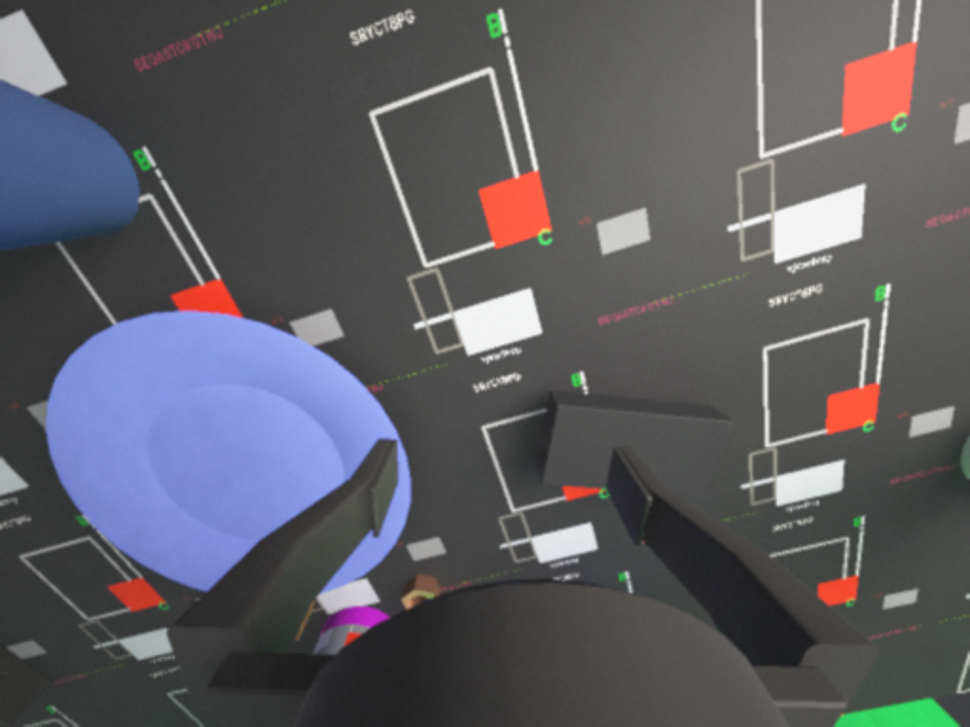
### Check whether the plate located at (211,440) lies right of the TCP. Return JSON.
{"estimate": false}

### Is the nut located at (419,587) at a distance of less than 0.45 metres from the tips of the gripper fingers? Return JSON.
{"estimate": true}

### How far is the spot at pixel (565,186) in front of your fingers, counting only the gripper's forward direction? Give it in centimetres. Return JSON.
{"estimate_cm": 9.3}

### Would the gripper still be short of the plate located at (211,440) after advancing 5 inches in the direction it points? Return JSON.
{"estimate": false}

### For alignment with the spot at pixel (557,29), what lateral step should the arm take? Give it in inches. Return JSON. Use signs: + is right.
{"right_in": 1.1}

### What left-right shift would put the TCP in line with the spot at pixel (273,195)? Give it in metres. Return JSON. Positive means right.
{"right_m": -0.119}

